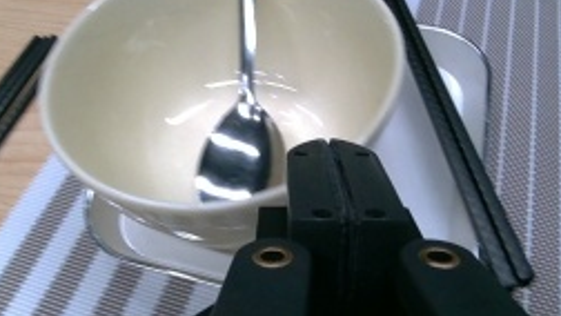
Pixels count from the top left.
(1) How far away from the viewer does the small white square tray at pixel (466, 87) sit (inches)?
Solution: about 9.1 in
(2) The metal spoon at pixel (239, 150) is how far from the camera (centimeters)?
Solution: about 18.4 cm
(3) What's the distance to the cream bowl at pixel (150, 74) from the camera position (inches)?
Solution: about 8.0 in
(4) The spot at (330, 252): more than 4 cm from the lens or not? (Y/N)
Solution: Y
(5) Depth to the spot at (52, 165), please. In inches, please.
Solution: about 9.0 in
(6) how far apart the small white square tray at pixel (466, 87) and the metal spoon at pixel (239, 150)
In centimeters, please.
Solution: about 11.8 cm
